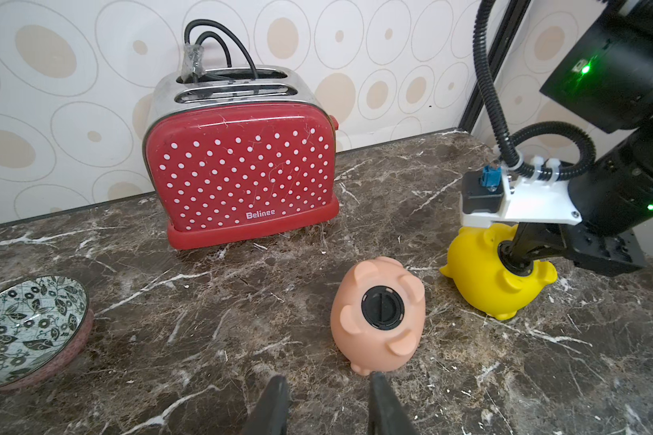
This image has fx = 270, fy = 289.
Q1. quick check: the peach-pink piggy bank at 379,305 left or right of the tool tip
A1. right

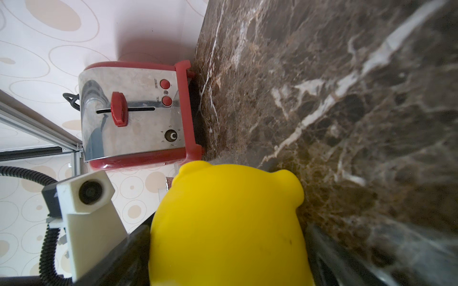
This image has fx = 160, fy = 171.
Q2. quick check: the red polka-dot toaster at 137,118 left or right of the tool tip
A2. left

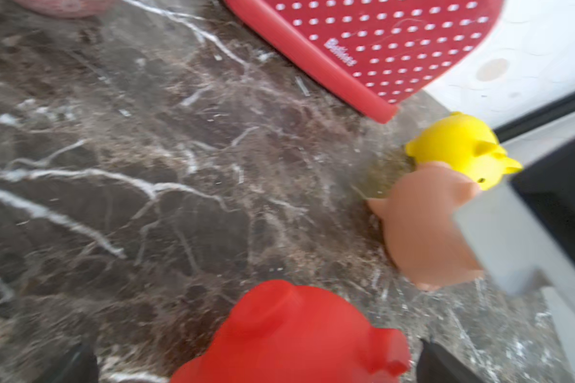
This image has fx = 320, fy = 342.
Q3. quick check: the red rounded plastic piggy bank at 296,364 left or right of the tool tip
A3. right

